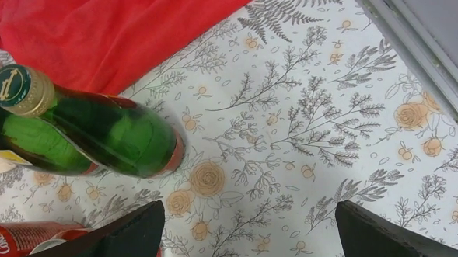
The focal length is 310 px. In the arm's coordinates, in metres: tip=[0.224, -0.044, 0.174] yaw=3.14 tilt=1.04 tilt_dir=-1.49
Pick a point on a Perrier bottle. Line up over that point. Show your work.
Perrier bottle: at (120, 134)
Going straight down, the gripper lands at: (277, 213)
Error right in the image ≈ -0.112 m
Error up in the image ≈ 0.059 m
Image right, in the arm's axes = (cos(yaw), sin(yaw)) = (cos(3.14), sin(3.14)) = (-1.000, 0.002)
Image up, in the arm's axes = (-sin(yaw), cos(yaw)) = (-0.002, -1.000)
Move = error right × image right + error up × image up = -0.112 × (-1.000, 0.002) + 0.059 × (-0.002, -1.000) = (0.112, -0.059) m
New position = tip + move = (0.224, -0.044) + (0.112, -0.059) = (0.336, -0.103) m
Distance to move = √(0.112² + (-0.059)²) = 0.127 m
Already lined up (within 0.02 m)? 0.127 ≥ 0.02, so no
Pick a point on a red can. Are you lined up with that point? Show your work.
Red can: at (19, 237)
Going straight down, the gripper lands at: (277, 213)
Error right in the image ≈ -0.208 m
Error up in the image ≈ -0.021 m
Image right, in the arm's axes = (cos(yaw), sin(yaw)) = (cos(3.14), sin(3.14)) = (-1.000, 0.002)
Image up, in the arm's axes = (-sin(yaw), cos(yaw)) = (-0.002, -1.000)
Move = error right × image right + error up × image up = -0.208 × (-1.000, 0.002) + (-0.021) × (-0.002, -1.000) = (0.208, 0.021) m
New position = tip + move = (0.224, -0.044) + (0.208, 0.021) = (0.432, -0.023) m
Distance to move = √(0.208² + 0.021²) = 0.209 m
Lined up (within 0.02 m)? 0.209 ≥ 0.02, so no
